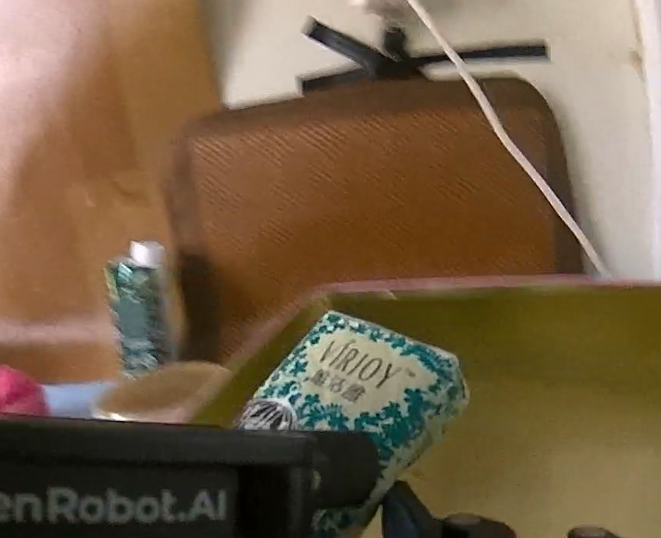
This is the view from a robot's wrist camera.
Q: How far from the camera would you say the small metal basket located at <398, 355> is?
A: The camera can't see the small metal basket from here.
Q: Can the camera see the pack right now?
A: Yes
Q: At what distance from the camera does the spot at pixel <180, 330> appear?
A: 53 cm
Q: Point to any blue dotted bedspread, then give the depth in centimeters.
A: I'd need a view that shows the blue dotted bedspread, and this one doesn't.
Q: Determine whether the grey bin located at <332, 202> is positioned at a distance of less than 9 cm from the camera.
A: There isn't a grey bin in this view.
